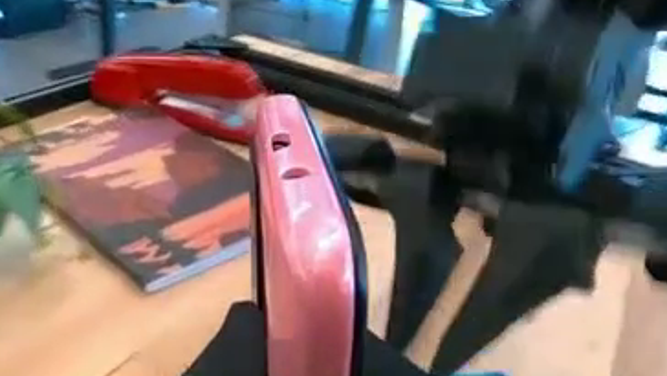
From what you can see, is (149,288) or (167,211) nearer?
(149,288)

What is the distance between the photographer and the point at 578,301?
41.8 centimetres

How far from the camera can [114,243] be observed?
14.39 inches

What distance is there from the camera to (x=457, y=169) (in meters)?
0.297

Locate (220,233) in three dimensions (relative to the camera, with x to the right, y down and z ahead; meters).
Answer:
(-0.077, 0.031, 0.395)

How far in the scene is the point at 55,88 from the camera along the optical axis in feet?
1.788

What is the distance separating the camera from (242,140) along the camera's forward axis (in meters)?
0.540

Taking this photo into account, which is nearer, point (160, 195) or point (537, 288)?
point (537, 288)

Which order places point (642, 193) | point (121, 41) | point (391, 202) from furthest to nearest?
point (121, 41)
point (391, 202)
point (642, 193)

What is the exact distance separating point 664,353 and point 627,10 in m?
0.227

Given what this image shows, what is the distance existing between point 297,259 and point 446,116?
196 millimetres

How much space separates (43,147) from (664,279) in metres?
0.425

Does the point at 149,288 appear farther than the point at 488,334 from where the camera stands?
Yes

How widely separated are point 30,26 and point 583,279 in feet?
12.453

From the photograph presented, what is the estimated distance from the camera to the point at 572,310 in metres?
0.406

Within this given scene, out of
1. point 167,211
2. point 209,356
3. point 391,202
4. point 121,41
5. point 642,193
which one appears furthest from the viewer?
point 121,41

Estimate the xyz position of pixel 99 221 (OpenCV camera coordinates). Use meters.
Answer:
(-0.159, 0.022, 0.385)

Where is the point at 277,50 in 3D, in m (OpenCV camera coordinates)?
(-0.075, -0.177, 0.782)

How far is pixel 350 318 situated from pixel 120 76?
1.757 ft

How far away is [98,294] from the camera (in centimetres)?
32.9

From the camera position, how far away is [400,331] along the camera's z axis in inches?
10.69

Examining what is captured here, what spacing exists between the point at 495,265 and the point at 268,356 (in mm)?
205

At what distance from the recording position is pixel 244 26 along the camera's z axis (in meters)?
1.598
